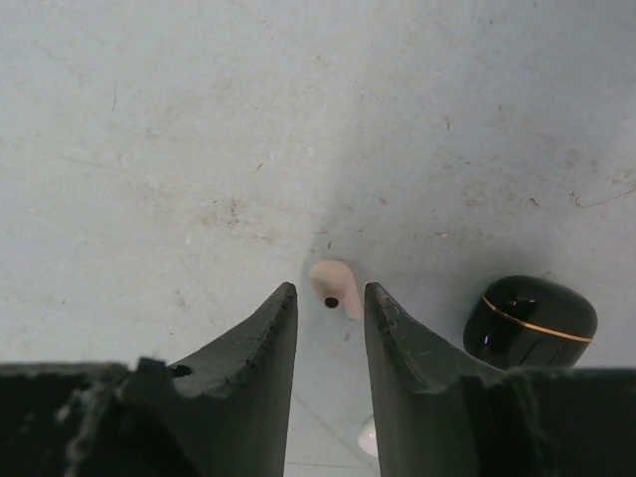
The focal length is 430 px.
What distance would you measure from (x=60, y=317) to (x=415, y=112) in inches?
5.80

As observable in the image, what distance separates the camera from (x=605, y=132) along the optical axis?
16.0 centimetres

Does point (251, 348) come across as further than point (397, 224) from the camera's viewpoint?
No

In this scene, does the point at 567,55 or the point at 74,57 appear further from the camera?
the point at 567,55

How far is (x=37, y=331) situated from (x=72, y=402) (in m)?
0.152

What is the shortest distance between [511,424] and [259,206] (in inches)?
5.01

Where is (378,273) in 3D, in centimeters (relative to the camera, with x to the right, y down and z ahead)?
(2.4, 1.4, 17.0)

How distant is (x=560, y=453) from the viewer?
0.029 m

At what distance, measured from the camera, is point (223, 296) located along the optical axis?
16.4cm

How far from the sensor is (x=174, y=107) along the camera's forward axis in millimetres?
135

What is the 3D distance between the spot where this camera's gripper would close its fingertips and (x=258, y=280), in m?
0.030

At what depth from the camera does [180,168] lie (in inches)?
5.62

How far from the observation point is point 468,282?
179mm

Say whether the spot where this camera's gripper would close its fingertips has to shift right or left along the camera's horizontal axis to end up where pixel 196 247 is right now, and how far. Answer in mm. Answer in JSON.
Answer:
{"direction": "left", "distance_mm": 47}

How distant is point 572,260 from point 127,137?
183 mm

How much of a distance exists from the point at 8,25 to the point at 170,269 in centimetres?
8.6

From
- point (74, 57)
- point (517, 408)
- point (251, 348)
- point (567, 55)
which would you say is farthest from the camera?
point (567, 55)

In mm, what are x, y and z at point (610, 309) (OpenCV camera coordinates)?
(139, 34, 198)

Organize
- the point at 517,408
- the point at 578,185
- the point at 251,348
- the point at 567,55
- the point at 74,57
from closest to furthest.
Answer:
the point at 517,408
the point at 251,348
the point at 74,57
the point at 567,55
the point at 578,185

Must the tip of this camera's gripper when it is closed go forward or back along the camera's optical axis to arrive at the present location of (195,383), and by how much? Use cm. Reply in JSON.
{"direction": "back", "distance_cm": 8.2}

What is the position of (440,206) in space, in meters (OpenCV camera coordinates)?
(0.047, -0.012, 0.162)

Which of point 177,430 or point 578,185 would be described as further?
point 578,185

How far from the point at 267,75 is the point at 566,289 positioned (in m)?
0.144

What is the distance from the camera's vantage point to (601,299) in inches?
7.65

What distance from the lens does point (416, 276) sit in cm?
17.4

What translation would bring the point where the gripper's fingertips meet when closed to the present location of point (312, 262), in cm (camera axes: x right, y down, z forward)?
(-0.6, -0.9, 1.5)

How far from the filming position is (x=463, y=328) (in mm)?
188
